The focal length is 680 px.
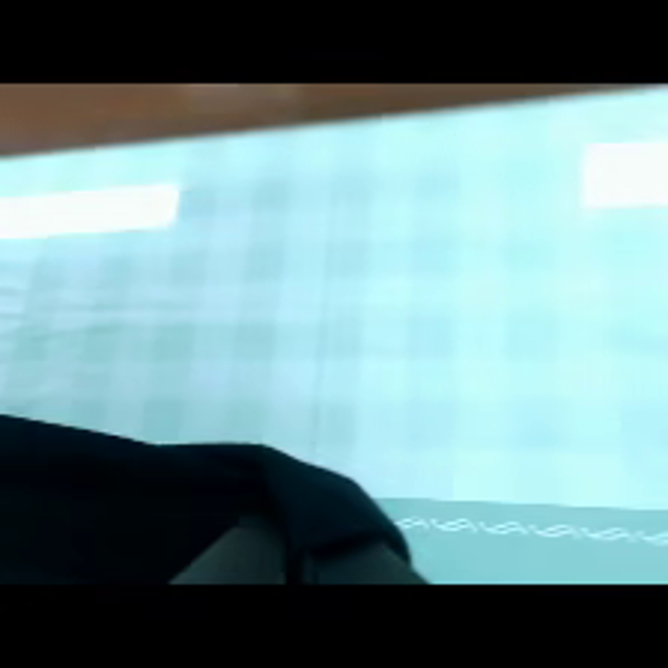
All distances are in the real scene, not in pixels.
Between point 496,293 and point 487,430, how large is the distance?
0.120m

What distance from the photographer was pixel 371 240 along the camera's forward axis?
63.1cm

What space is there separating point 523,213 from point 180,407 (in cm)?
34.7

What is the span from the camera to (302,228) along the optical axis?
648mm

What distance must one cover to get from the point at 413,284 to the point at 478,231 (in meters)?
0.074

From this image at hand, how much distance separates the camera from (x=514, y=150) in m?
0.617

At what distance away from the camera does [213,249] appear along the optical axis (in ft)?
2.189

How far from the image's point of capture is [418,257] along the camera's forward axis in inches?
24.08

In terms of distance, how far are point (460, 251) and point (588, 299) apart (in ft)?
0.372

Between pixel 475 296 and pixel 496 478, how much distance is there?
0.515 ft

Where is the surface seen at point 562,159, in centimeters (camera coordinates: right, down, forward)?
(23.9, -18.6, 60.1)

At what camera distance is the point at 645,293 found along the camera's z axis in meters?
0.547

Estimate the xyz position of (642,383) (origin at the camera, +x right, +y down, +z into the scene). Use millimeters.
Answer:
(269, 9, 523)

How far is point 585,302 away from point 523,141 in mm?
165

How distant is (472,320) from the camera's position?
57.6 cm

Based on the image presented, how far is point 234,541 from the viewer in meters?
0.151

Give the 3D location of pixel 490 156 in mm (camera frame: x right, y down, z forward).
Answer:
(182, -195, 621)

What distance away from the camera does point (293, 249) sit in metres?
0.644
